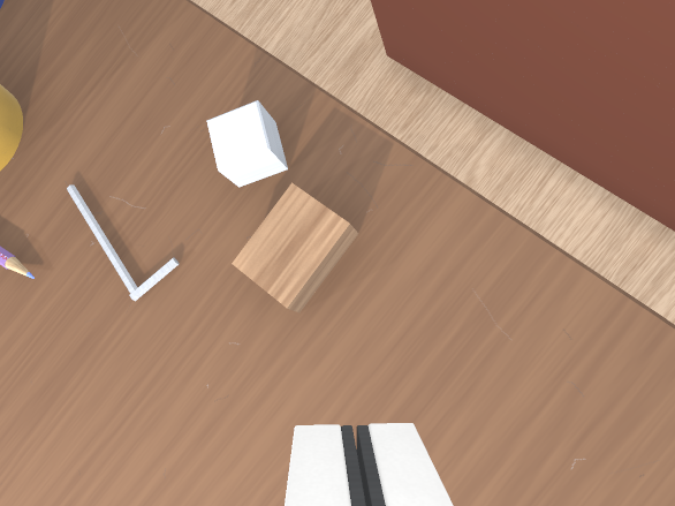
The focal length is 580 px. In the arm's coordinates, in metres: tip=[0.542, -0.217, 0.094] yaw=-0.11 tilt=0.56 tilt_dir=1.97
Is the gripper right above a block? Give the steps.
Block: pixel (295, 248)
Where the gripper would land: (424, 421)
Error right in the picture ≈ -0.051 m
Error up in the picture ≈ 0.078 m
Picture right, in the arm's axes = (cos(yaw), sin(yaw)) = (cos(-0.11), sin(-0.11)) = (0.994, -0.110)
Picture up, in the arm's axes = (-sin(yaw), cos(yaw)) = (0.110, 0.994)
Move = error right × picture right + error up × picture up = -0.051 × (0.994, -0.110) + 0.078 × (0.110, 0.994) = (-0.042, 0.083) m
New position = tip + move = (0.542, -0.217) + (-0.042, 0.083) = (0.500, -0.134) m
Distance to move = √((-0.042)² + 0.083²) = 0.093 m
Lined up (within 0.02 m)? 0.093 ≥ 0.02, so no
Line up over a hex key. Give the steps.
Hex key: pixel (114, 256)
Where the gripper would land: (424, 421)
Error right in the picture ≈ -0.157 m
Error up in the picture ≈ 0.086 m
Picture right, in the arm's axes = (cos(yaw), sin(yaw)) = (cos(-0.11), sin(-0.11)) = (0.994, -0.110)
Picture up, in the arm's axes = (-sin(yaw), cos(yaw)) = (0.110, 0.994)
Move = error right × picture right + error up × picture up = -0.157 × (0.994, -0.110) + 0.086 × (0.110, 0.994) = (-0.147, 0.103) m
New position = tip + move = (0.542, -0.217) + (-0.147, 0.103) = (0.395, -0.114) m
Distance to move = √((-0.147)² + 0.103²) = 0.179 m
Lined up to begin with (within 0.02 m)? 0.179 ≥ 0.02, so no
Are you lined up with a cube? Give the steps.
Cube: pixel (247, 144)
Where the gripper would land: (424, 421)
Error right in the picture ≈ -0.071 m
Error up in the picture ≈ 0.128 m
Picture right, in the arm's axes = (cos(yaw), sin(yaw)) = (cos(-0.11), sin(-0.11)) = (0.994, -0.110)
Picture up, in the arm's axes = (-sin(yaw), cos(yaw)) = (0.110, 0.994)
Move = error right × picture right + error up × picture up = -0.071 × (0.994, -0.110) + 0.128 × (0.110, 0.994) = (-0.056, 0.135) m
New position = tip + move = (0.542, -0.217) + (-0.056, 0.135) = (0.486, -0.082) m
Distance to move = √((-0.056)² + 0.135²) = 0.146 m
Lined up (within 0.02 m)? 0.146 ≥ 0.02, so no
